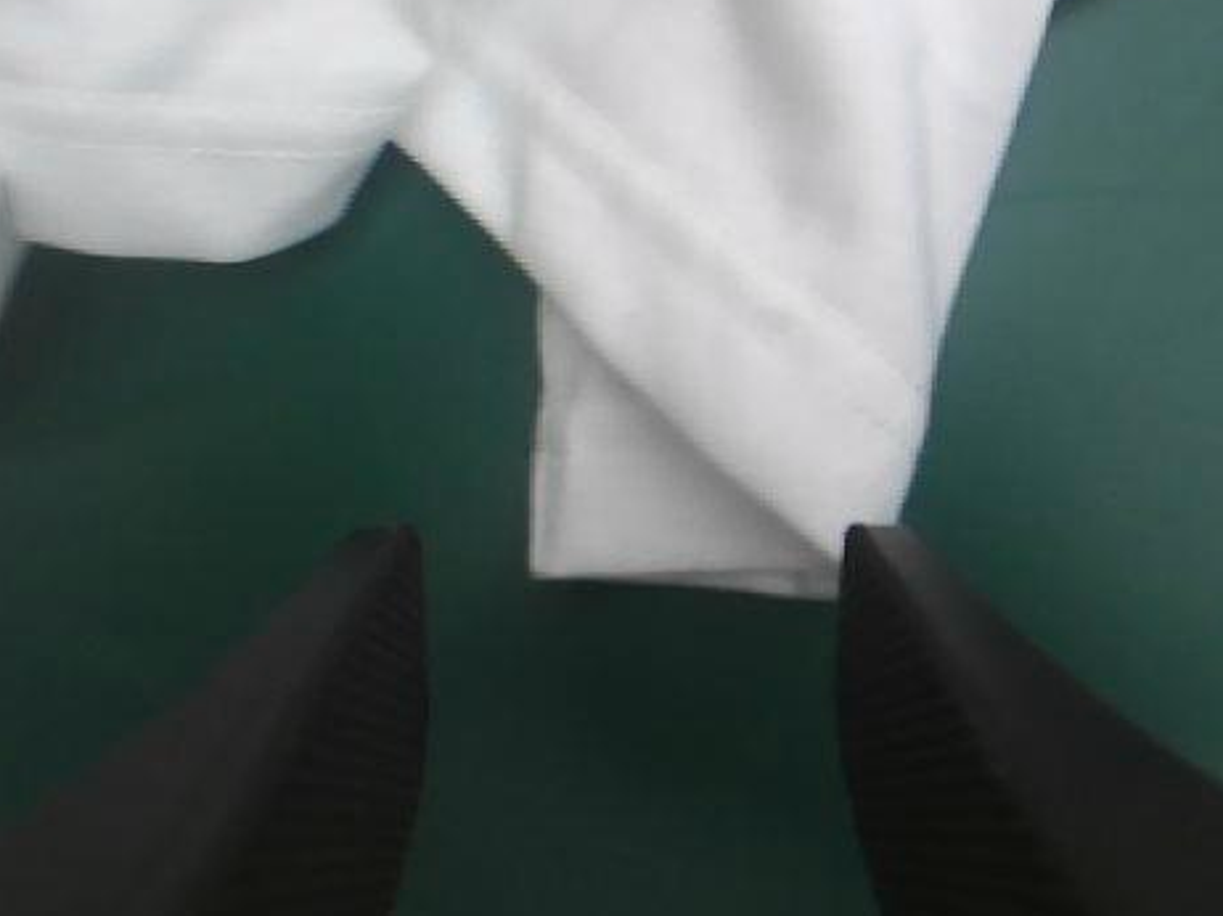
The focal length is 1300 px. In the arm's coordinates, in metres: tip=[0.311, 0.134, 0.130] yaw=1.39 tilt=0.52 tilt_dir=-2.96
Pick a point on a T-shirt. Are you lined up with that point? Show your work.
T-shirt: at (665, 472)
Spot straight below the gripper: (685, 575)
Offset right in the image ≈ -0.002 m
Offset up in the image ≈ 0.013 m
Image right, in the arm's axes = (cos(yaw), sin(yaw)) = (cos(1.39), sin(1.39)) = (0.180, 0.984)
Image up, in the arm's axes = (-sin(yaw), cos(yaw)) = (-0.984, 0.180)
Move = offset right * image right + offset up * image up = -0.002 * (0.180, 0.984) + 0.013 * (-0.984, 0.180) = (-0.013, 0.000) m
New position = tip + move = (0.311, 0.134) + (-0.013, 0.000) = (0.298, 0.134) m
Distance to move = sqrt((-0.013)^2 + 0.000^2) = 0.013 m
Lined up (within 0.02 m)? 0.013 < 0.02, so yes
